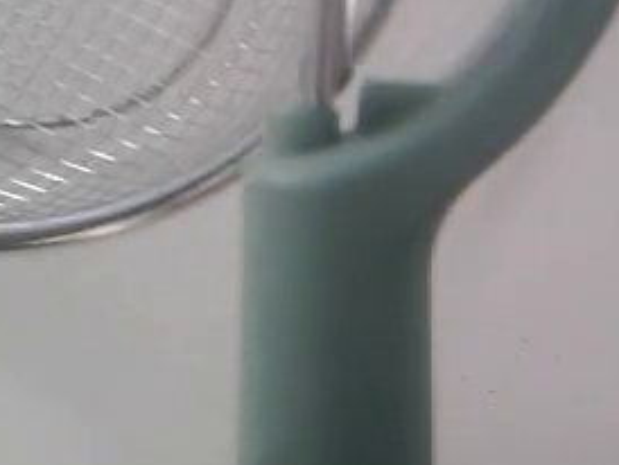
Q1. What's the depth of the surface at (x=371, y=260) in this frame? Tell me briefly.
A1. 10.1 cm from the camera.

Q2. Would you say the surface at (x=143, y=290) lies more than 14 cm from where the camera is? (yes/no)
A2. Yes

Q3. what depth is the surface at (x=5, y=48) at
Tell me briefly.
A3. 30.1 cm or so.

